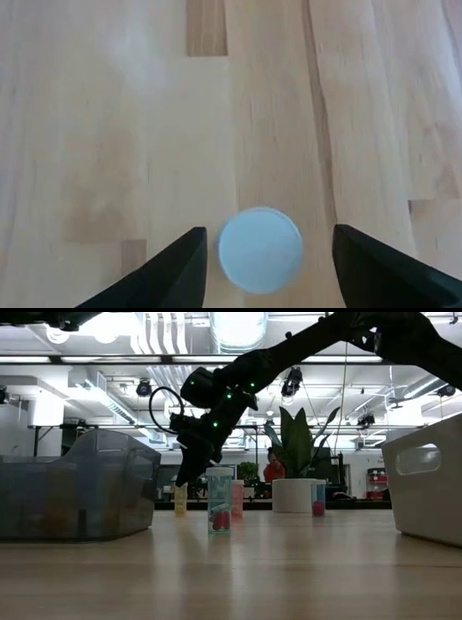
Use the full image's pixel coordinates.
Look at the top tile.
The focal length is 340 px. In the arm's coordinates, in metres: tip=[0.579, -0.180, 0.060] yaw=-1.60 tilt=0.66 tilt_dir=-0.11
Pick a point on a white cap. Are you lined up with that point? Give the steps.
White cap: pixel (259, 251)
Spot straight below the gripper: (278, 243)
Error right in the image ≈ -0.007 m
Error up in the image ≈ -0.003 m
Image right, in the arm's axes = (cos(yaw), sin(yaw)) = (cos(-1.60), sin(-1.60)) = (-0.029, -1.000)
Image up, in the arm's axes = (-sin(yaw), cos(yaw)) = (1.000, -0.029)
Move = error right * image right + error up * image up = -0.007 * (-0.029, -1.000) + (-0.003) * (1.000, -0.029) = (-0.003, 0.007) m
Target = tip + move = (0.579, -0.180) + (-0.003, 0.007) = (0.576, -0.173) m
Distance to move = sqrt((-0.003)^2 + 0.007^2) = 0.008 m
Lined up (within 0.02 m)? 0.008 < 0.02, so yes
